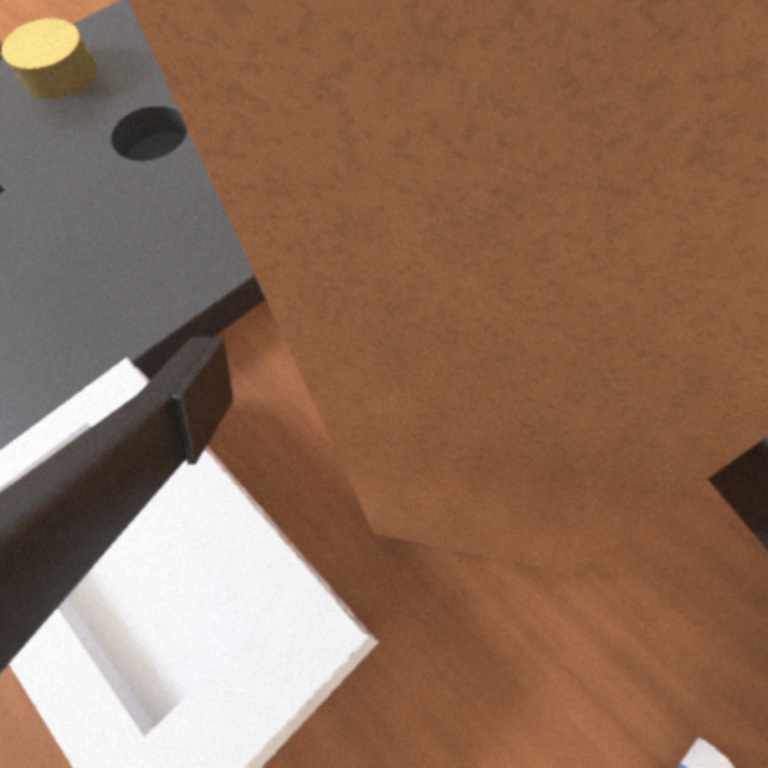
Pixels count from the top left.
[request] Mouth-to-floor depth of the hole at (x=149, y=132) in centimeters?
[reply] 1.3 centimetres
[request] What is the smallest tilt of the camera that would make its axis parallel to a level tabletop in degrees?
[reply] 66 degrees
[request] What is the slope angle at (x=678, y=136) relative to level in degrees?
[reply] 90 degrees
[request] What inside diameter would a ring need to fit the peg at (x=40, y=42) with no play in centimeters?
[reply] 2.9 centimetres
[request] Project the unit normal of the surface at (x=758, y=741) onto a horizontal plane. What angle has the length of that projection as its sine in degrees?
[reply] 0 degrees
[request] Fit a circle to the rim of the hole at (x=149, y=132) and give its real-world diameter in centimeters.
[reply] 2.9 centimetres
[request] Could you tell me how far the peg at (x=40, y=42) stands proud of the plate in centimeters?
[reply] 1.5 centimetres
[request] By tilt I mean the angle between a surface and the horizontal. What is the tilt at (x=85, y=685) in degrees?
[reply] 0 degrees
